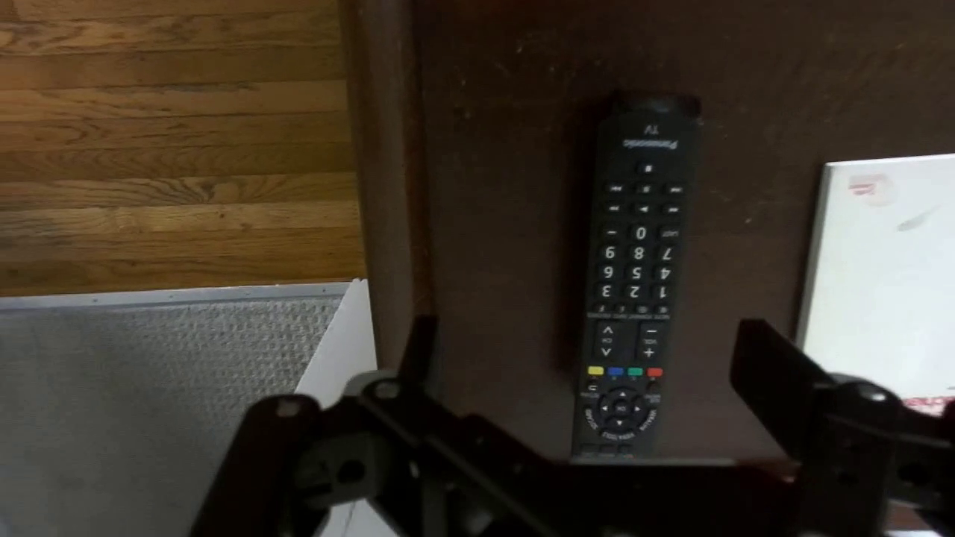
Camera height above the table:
304 millimeters
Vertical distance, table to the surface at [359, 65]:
21 millimeters
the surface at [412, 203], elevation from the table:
15 millimeters
